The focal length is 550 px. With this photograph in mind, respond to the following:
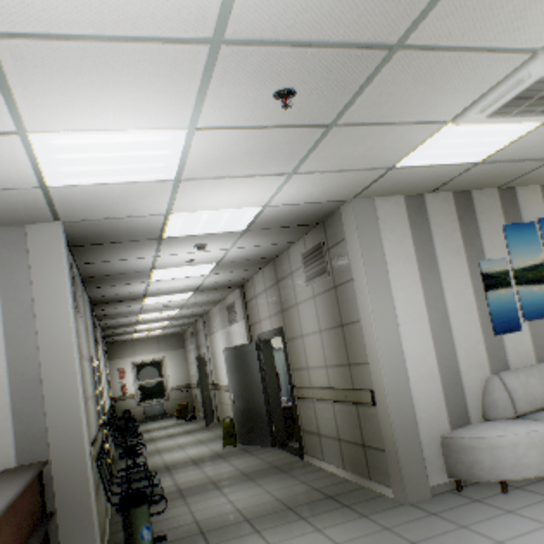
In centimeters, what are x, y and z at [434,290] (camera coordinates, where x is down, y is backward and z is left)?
(22, -619, -188)

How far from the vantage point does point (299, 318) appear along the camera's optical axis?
8.37 m

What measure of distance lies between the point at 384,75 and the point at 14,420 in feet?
13.5

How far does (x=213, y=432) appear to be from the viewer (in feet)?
48.8

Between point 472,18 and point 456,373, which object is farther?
point 456,373

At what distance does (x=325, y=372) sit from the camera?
7562 millimetres

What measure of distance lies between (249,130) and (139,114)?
0.79m

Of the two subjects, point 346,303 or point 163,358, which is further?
point 163,358

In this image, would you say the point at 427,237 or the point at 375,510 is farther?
the point at 427,237

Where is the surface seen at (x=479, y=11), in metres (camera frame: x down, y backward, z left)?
(-1.34, -2.76, -1.07)

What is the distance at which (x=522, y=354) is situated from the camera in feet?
20.8

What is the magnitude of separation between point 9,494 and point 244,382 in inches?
315

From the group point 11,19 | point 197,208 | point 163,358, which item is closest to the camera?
point 11,19

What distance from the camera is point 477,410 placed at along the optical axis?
6.05m

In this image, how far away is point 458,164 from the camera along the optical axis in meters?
5.42

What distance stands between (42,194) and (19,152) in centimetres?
85

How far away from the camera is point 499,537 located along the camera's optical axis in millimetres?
4303

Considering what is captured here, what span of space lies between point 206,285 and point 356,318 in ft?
16.8

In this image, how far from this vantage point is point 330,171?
5043 mm

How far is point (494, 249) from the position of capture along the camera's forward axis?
6.50 m

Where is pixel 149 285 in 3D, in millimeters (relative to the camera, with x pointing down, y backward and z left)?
(239, -9865, 2093)

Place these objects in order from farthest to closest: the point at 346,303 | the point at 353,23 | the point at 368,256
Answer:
the point at 346,303 → the point at 368,256 → the point at 353,23

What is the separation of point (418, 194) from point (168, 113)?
3780 millimetres
